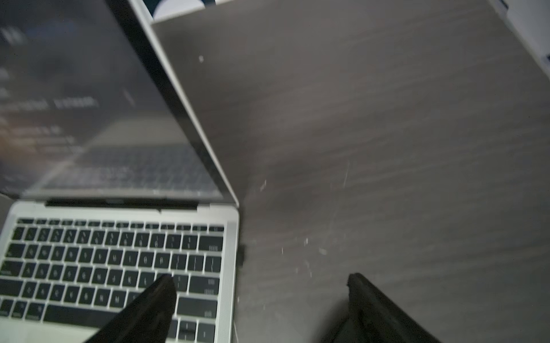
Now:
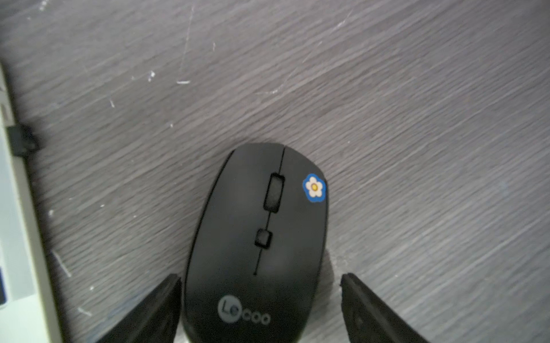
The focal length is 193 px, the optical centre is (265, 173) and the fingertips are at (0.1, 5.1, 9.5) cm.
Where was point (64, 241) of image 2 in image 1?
[240, 320]
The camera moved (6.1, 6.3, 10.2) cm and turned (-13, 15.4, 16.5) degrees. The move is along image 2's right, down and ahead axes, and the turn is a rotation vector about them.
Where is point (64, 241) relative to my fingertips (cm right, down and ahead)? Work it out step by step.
Match in image 1: (240, 320)
Lens distortion: small
Corrected for the turn = (240, 320) rotated by (13, -15.4, -16.5) degrees = (226, 273)
Disparity in x = 226 - 64 = 162 px
Pixels from centre = 226 - 265 = -39 px
Depth = (focal length * move right - pixels from centre * move ahead) / disparity = (193 * 6.1 - (-39) * 10.2) / 162 = (1177.3 - (-397.8)) / 162 = 1575.1 / 162 = 9.7 cm
Right of the camera = (x - centre x) * depth / focal length = (64 - 265) * 9.7 / 193 = -10.1 cm
Down from the camera = (y - centre y) * depth / focal length = (241 - 173) * 9.7 / 193 = 3.4 cm
From the fingertips = (right, down, depth) - fingertips = (-10.1, 3.4, 9.7) - (0.1, 5.1, 9.5) = (-10.2, -1.7, 0.2) cm
Is that point where the fingertips would close? no
